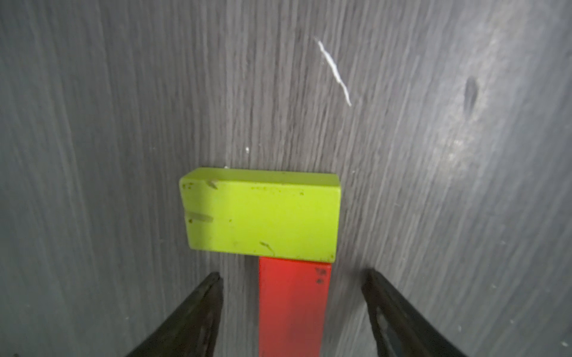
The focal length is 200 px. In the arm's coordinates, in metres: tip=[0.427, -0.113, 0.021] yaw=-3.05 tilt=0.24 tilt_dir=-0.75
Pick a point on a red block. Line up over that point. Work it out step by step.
Red block: at (295, 281)
Where the gripper would land: (291, 285)
Offset right in the image ~ 0.003 m
Offset up in the image ~ 0.012 m
Image right, in the arm's axes = (cos(yaw), sin(yaw)) = (cos(-3.05), sin(-3.05)) = (-0.996, -0.091)
Image up, in the arm's axes = (-sin(yaw), cos(yaw)) = (0.091, -0.996)
Move = offset right * image right + offset up * image up = 0.003 * (-0.996, -0.091) + 0.012 * (0.091, -0.996) = (-0.002, -0.012) m
Goal = tip + move = (0.427, -0.113) + (-0.002, -0.012) = (0.425, -0.125) m
Length of the move = sqrt((-0.002)**2 + (-0.012)**2) = 0.012 m
Lined up to begin with (within 0.02 m)? 0.012 < 0.02, so yes
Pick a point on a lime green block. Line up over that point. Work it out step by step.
Lime green block: at (267, 213)
Where the gripper would land: (291, 285)
Offset right in the image ~ -0.007 m
Offset up in the image ~ 0.041 m
Image right, in the arm's axes = (cos(yaw), sin(yaw)) = (cos(-3.05), sin(-3.05)) = (-0.996, -0.091)
Image up, in the arm's axes = (-sin(yaw), cos(yaw)) = (0.091, -0.996)
Move = offset right * image right + offset up * image up = -0.007 * (-0.996, -0.091) + 0.041 * (0.091, -0.996) = (0.011, -0.040) m
Goal = tip + move = (0.427, -0.113) + (0.011, -0.040) = (0.438, -0.153) m
Length of the move = sqrt(0.011**2 + (-0.040)**2) = 0.041 m
Lined up to begin with (within 0.02 m)? 0.041 >= 0.02, so no
